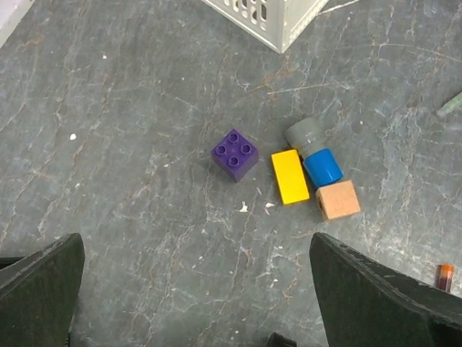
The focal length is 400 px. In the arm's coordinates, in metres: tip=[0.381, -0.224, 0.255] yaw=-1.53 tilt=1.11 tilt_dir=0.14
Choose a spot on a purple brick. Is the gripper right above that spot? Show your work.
Purple brick: pixel (234, 153)
Going straight down, the gripper lands at: (243, 267)
Offset right in the image: about -0.003 m
Offset up in the image: about 0.100 m
Image right, in the arm's axes = (cos(yaw), sin(yaw)) = (cos(-1.53), sin(-1.53)) = (0.041, -0.999)
Image up, in the arm's axes = (-sin(yaw), cos(yaw)) = (0.999, 0.041)
Move = offset right * image right + offset up * image up = -0.003 * (0.041, -0.999) + 0.100 * (0.999, 0.041) = (0.100, 0.007) m
Goal = tip + move = (0.381, -0.224) + (0.100, 0.007) = (0.481, -0.217) m
Length of the move = sqrt(0.100^2 + 0.007^2) = 0.100 m
Lined up (within 0.02 m)? 0.100 >= 0.02, so no
